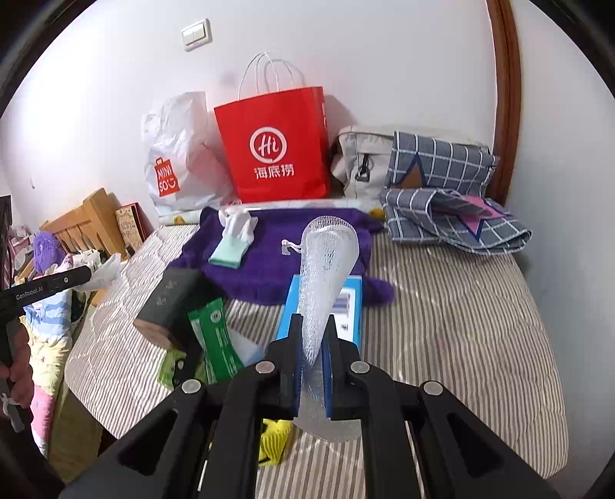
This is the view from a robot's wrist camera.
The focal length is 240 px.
Input: Taking depth into account, what's the distance between the point at (259, 246) and the point at (149, 164)? A rough figure will do. Reply in plain English.
Output: It's about 41 cm.
Input: Could you work out the distance between the point at (264, 296) and the point at (418, 297)? A rough figure will do. Reply in plain English.
Output: Estimated: 23 cm.
Input: What depth would a depth sensor at the camera report for the point at (149, 164)? A rough figure will do. Reply in plain English.
Output: 49 cm, roughly.
Input: camera to the point at (423, 321) distance pls
A rough figure will do. Reply in plain English.
Output: Maybe 29 cm.
